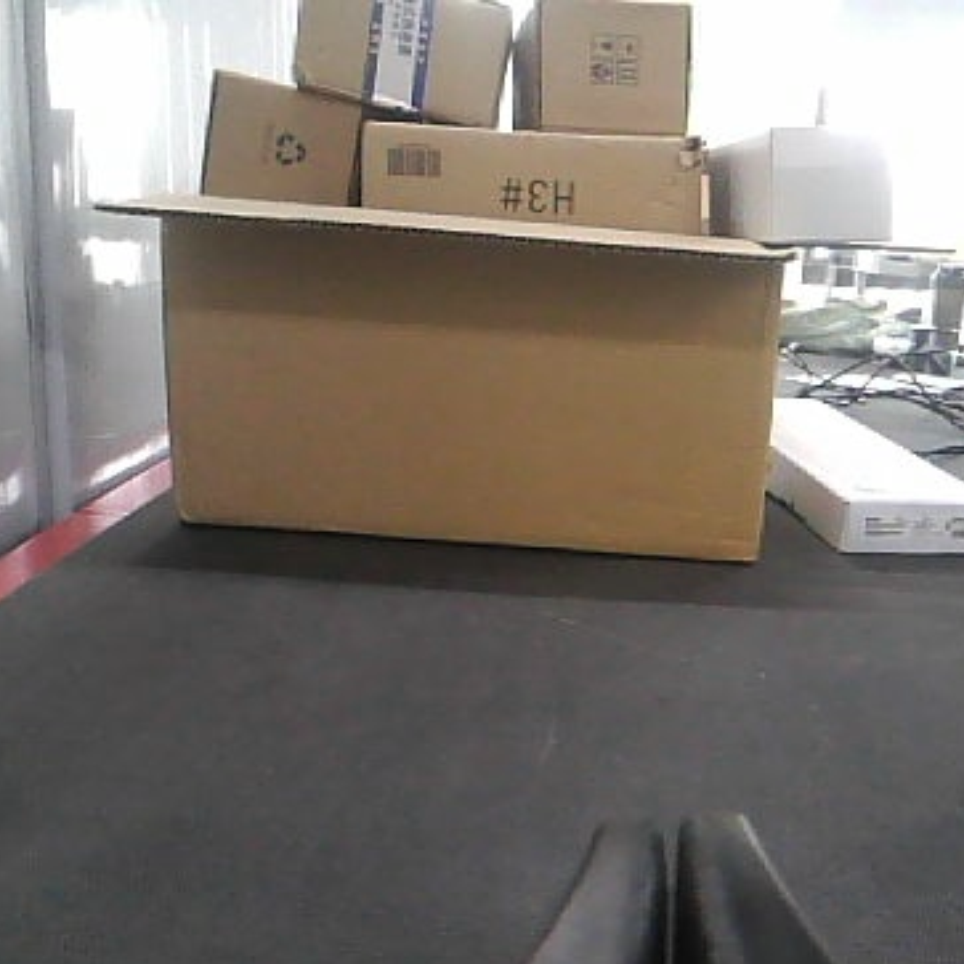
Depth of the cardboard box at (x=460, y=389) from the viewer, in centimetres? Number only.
96
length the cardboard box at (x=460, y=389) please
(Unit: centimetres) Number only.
44
